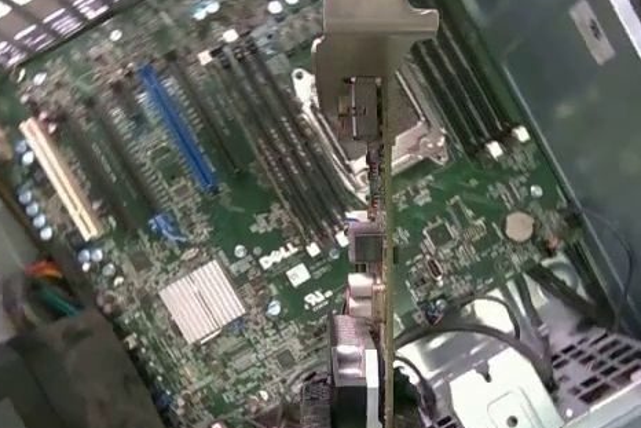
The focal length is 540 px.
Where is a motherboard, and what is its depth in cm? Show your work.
Position in the image: (182, 163)
Edges: (73, 257), (480, 44)
Apparent size = sqrt((480 - 73)^2 + (257 - 44)^2) = 459 px
True size: about 30.6 cm
Distance from the camera = focal length * true size / apparent size = 540 * 30.6 / 459 = 36.0 cm
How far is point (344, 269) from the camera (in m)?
0.37
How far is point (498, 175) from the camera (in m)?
0.37
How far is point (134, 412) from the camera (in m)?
0.32
